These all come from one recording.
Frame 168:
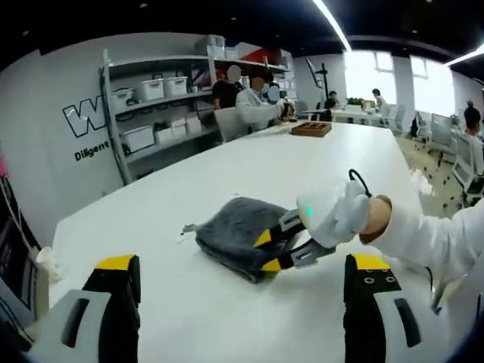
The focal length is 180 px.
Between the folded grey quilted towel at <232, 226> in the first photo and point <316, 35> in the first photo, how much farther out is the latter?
3.09 m
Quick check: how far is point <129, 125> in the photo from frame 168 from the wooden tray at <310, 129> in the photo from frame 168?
2.31 m
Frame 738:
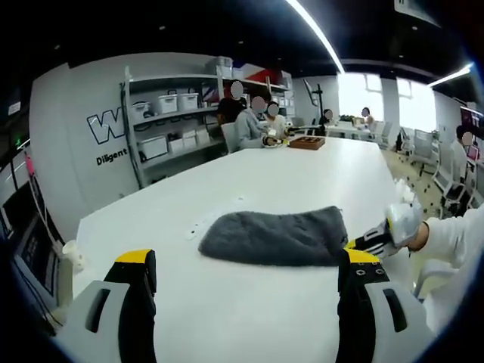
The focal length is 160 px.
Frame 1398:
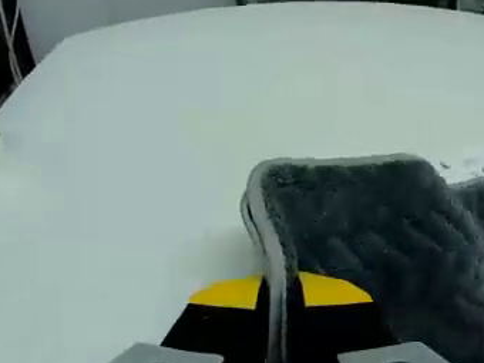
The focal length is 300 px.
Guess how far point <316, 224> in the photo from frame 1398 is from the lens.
0.15 m
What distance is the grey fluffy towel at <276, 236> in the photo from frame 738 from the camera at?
0.34 m
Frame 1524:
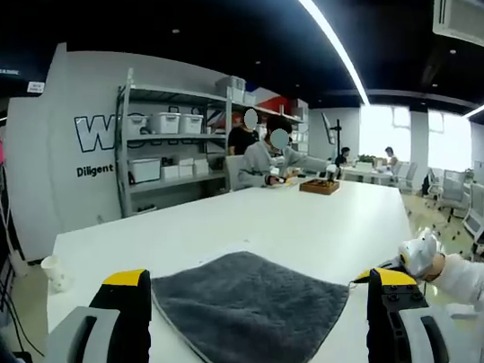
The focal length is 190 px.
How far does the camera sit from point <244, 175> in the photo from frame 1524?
1.67 m
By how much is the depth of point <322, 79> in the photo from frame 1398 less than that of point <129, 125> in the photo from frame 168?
1.75 m
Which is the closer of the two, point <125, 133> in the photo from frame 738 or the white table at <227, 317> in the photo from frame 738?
The white table at <227, 317> in the photo from frame 738
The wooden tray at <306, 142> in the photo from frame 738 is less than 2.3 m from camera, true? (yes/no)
Yes
